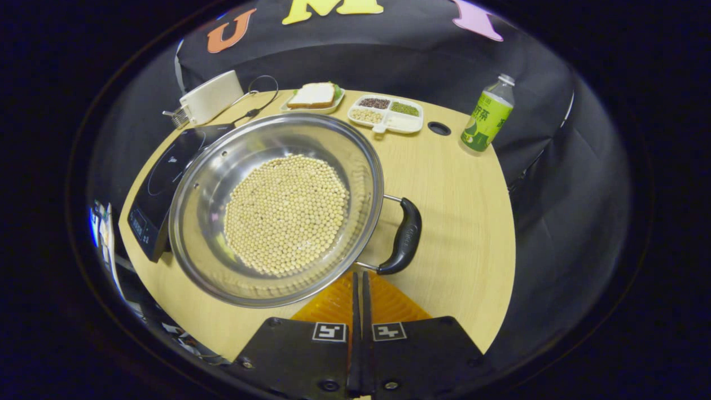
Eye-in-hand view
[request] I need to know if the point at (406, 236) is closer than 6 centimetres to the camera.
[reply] no
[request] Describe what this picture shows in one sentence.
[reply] A fisheye view from above a gripper shows a light wooden table with a metal pan of pale round beans, an induction cooktop, a white toaster, bread on a plate, a divided tray of small foods and a bottle with a green label.
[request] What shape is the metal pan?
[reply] The metal pan is round.
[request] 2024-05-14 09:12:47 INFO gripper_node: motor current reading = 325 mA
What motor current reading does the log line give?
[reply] 325 mA
